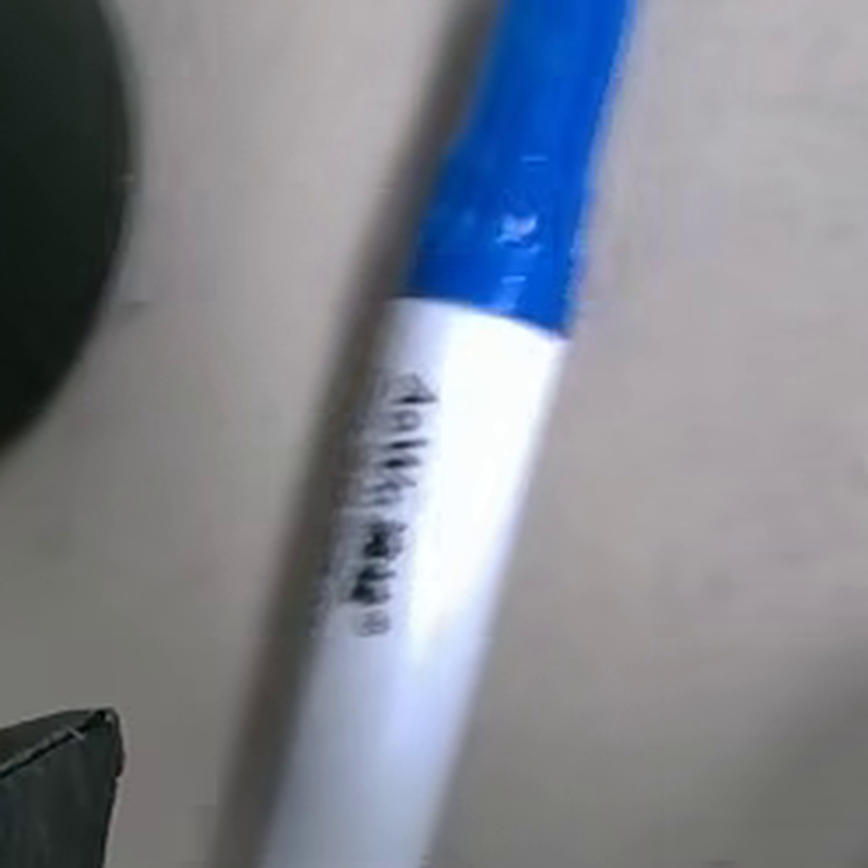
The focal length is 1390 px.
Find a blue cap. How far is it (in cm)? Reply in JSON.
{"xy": [498, 239], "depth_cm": 10.3}
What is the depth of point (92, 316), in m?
0.12
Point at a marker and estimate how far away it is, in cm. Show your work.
Pixel: (477, 337)
Edges: (324, 587), (486, 630)
Apparent size = √((486 − 324)² + (630 − 587)²) = 168 px
Real size ≈ 1.3 cm
Depth = focal length × real size / apparent size = 1390 × 1.3 / 168 = 10.8 cm
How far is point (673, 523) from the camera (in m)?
0.11
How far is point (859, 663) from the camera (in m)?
0.11
